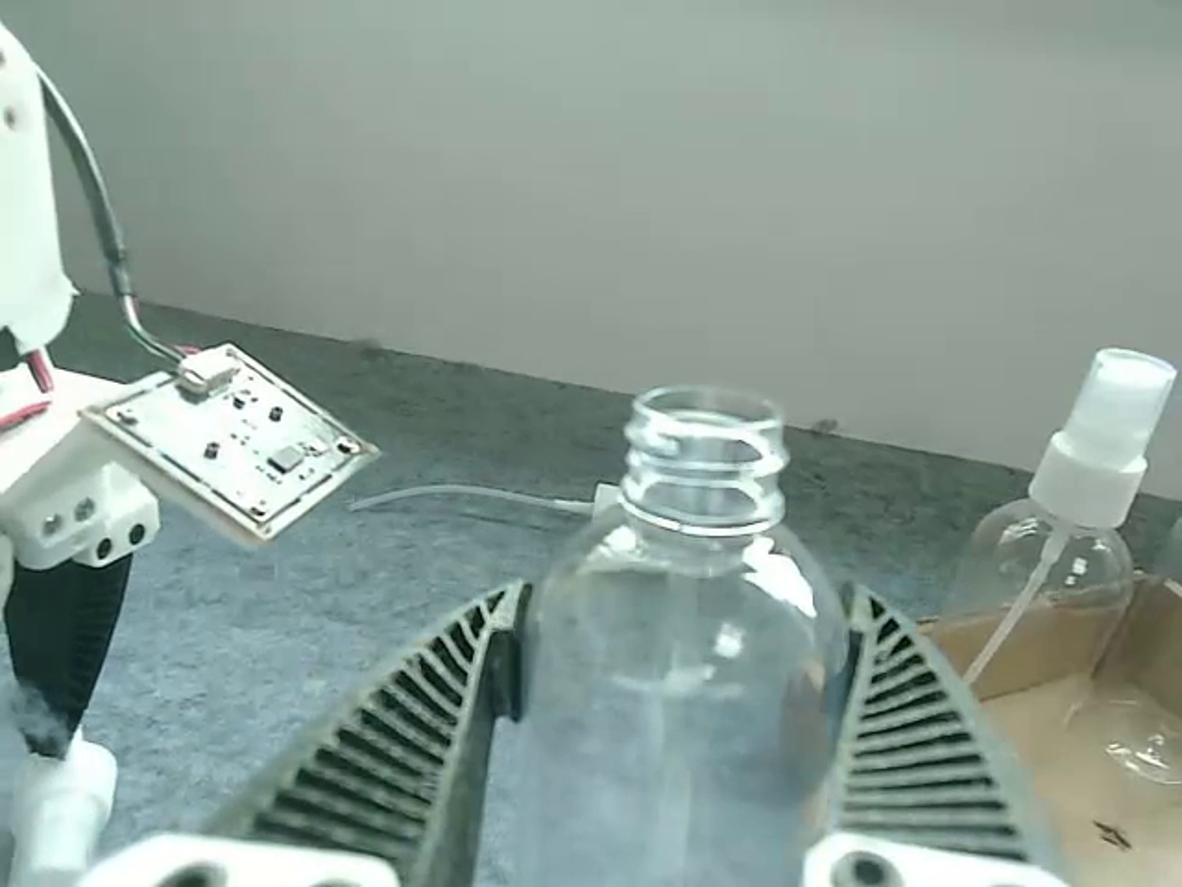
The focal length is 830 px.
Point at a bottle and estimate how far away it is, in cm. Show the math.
Position in the image: (687, 638)
Edges: (525, 634), (846, 646)
Size in the image = √((846 - 525)² + (646 - 634)²) = 321 px
Real size ≈ 4.4 cm
Depth = focal length × real size / size in the image = 830 × 4.4 / 321 = 11.4 cm
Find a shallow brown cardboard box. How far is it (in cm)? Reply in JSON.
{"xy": [1101, 832], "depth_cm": 25.0}
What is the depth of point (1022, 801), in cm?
8.3
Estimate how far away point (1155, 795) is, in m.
0.26
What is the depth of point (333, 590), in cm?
31.5
